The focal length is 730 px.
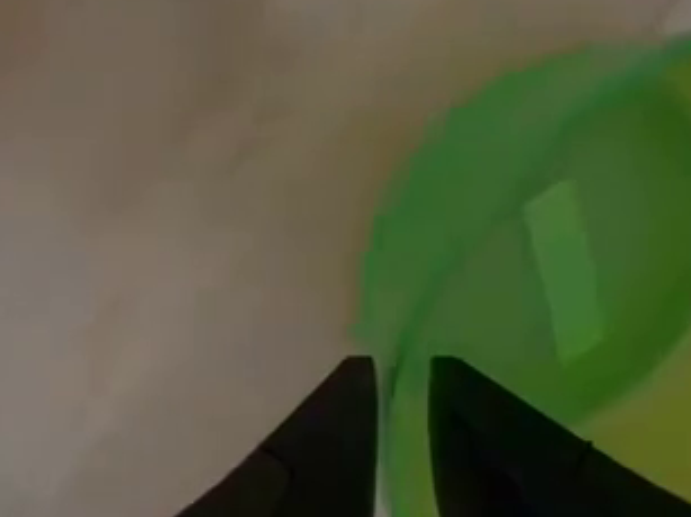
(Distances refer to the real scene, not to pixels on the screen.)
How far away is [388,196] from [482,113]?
2.5 cm

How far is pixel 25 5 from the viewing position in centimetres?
11.3

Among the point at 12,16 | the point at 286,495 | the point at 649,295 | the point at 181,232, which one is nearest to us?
the point at 286,495

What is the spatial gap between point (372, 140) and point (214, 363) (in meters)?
0.06

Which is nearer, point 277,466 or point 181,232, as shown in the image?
point 277,466

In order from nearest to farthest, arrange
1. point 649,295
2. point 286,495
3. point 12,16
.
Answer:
1. point 286,495
2. point 12,16
3. point 649,295

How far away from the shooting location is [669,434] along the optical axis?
0.521ft

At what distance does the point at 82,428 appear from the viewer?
15.0 cm

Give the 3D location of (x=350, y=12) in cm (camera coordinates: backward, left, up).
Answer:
(-12.8, -0.1, 4.3)

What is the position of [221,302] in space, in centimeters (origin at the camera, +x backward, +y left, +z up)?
(-14.7, 2.5, -0.9)

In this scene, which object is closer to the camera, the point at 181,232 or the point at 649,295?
the point at 181,232

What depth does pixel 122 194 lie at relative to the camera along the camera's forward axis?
0.430 feet

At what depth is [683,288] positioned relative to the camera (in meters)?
0.16

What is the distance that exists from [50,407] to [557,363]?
10.7 centimetres

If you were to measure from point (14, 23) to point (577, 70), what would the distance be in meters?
0.10

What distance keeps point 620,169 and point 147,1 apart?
9.5 cm

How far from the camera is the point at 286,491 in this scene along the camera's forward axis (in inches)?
2.54

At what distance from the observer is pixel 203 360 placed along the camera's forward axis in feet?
0.50

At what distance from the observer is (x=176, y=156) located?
0.430ft

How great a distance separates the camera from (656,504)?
0.206 ft

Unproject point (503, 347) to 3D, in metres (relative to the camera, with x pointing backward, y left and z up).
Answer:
(-0.155, -0.033, -0.019)

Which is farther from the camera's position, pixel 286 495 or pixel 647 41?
pixel 647 41
